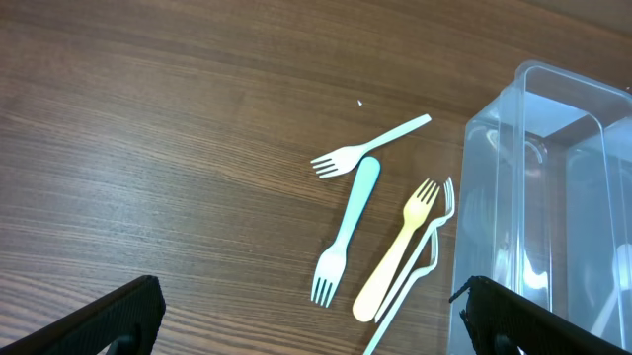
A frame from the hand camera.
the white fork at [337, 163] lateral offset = right 0.9 inches
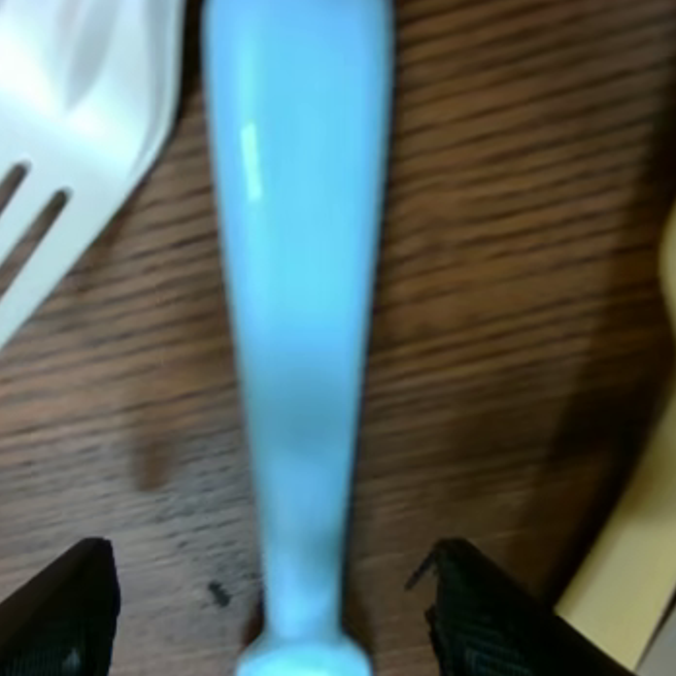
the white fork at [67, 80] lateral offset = left 1.0 inches
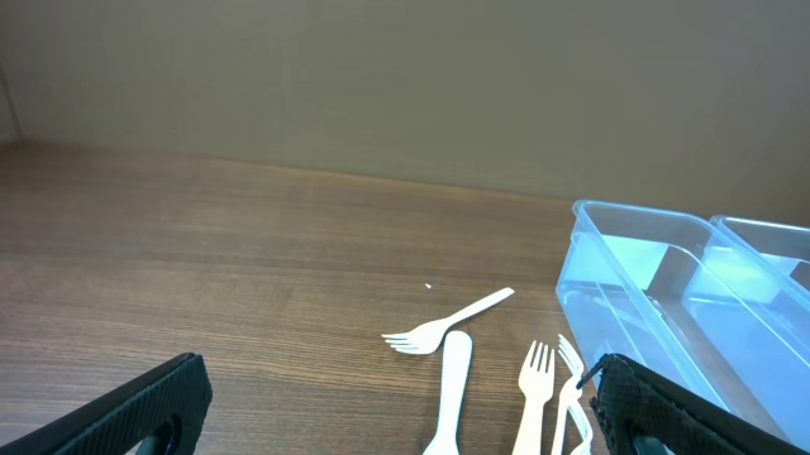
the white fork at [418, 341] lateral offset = right 0.4 inches
